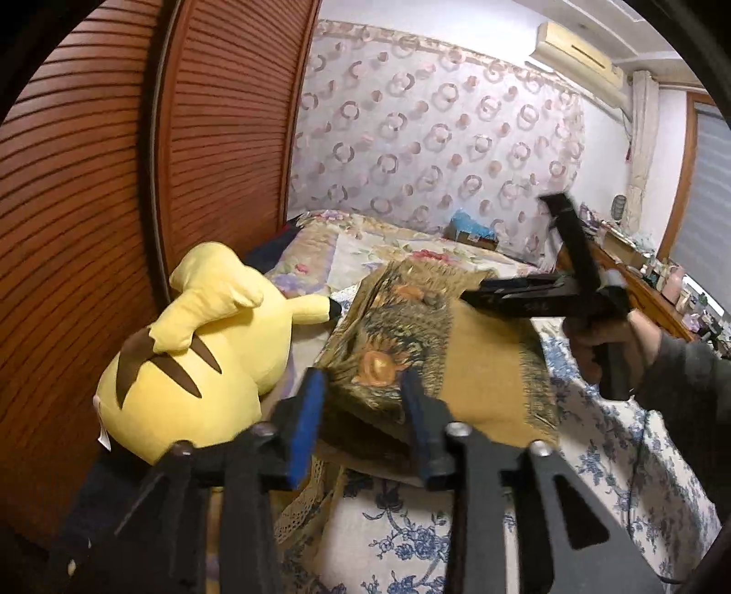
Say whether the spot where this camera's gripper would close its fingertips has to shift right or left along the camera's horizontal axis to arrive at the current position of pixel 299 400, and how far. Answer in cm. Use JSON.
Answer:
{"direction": "left", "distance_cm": 2.1}

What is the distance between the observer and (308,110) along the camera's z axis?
1589mm

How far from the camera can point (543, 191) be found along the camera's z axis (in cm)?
166.7

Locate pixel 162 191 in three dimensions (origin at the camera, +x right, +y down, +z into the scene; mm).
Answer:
(-376, -211, 402)

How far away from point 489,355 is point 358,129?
1918 mm

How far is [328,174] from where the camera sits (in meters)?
1.846

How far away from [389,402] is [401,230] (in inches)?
49.98

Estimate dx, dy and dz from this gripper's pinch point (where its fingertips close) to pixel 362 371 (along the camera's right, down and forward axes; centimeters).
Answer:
(0.0, 0.3, 2.5)

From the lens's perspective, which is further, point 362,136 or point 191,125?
point 362,136

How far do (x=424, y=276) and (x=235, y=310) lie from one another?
256 mm

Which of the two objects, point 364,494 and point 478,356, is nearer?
point 364,494

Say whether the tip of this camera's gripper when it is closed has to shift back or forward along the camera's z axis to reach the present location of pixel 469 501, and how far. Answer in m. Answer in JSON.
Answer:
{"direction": "back", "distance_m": 0.082}

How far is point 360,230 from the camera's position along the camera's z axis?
1.233 metres

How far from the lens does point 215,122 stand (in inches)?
19.23

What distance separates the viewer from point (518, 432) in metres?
0.131

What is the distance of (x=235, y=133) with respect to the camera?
58.9 centimetres

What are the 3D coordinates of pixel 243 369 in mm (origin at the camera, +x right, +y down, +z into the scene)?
(-171, 95, 374)

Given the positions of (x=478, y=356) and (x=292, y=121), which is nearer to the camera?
(x=478, y=356)

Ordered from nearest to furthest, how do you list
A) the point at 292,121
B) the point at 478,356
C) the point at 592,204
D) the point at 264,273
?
the point at 478,356, the point at 264,273, the point at 292,121, the point at 592,204

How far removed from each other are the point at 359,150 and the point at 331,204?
45.1 centimetres

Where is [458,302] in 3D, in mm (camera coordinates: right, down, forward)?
(87, -2, 246)

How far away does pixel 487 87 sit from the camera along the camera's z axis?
1.370 m

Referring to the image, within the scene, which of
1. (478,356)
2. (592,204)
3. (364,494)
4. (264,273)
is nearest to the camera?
(364,494)

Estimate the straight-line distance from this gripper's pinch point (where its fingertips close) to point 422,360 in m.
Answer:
0.058

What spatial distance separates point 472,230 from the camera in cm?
181.5

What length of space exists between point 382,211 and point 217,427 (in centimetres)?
189.1

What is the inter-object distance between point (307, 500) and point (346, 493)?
0.779ft
